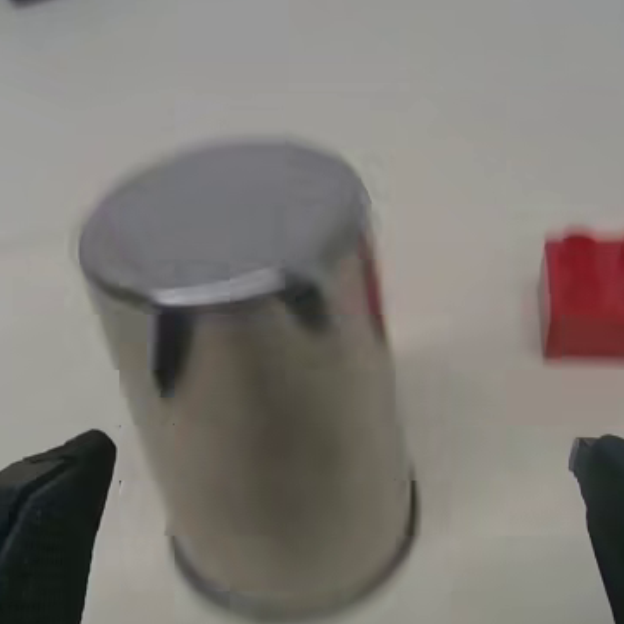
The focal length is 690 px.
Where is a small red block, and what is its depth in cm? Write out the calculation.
Location: (614, 294)
Edges: (614, 241), (614, 356)
Span in pixels = 356 - 241 = 115 px
Actual span ≈ 3.2 cm
Distance from the camera = focal length · actual span / span in pixels = 690 · 3.2 / 115 = 19.2 cm
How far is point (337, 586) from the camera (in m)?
0.149
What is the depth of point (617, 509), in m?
0.084
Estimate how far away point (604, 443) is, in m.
0.091
